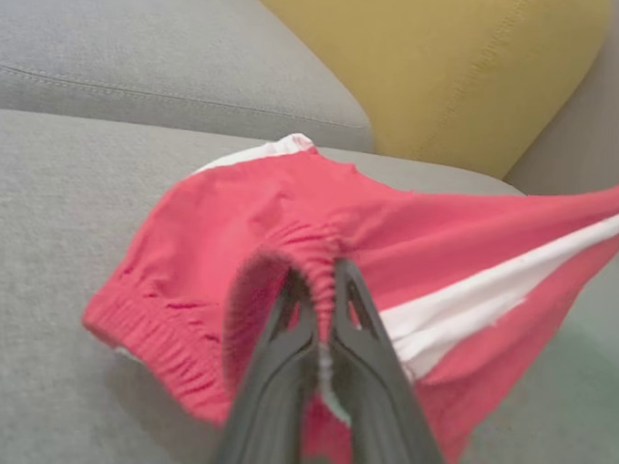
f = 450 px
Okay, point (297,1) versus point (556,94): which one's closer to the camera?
point (556,94)
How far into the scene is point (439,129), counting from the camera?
~70.6 cm
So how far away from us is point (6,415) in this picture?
~15.1 cm
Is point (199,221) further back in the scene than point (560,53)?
no
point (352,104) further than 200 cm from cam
no
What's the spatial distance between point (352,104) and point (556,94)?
~36.3 cm
